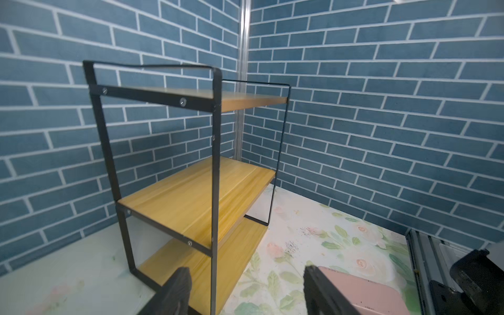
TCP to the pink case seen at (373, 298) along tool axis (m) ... 0.14
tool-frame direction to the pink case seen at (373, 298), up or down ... down
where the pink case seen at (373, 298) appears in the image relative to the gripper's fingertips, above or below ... below
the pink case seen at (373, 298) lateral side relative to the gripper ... right
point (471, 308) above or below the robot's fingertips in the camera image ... below
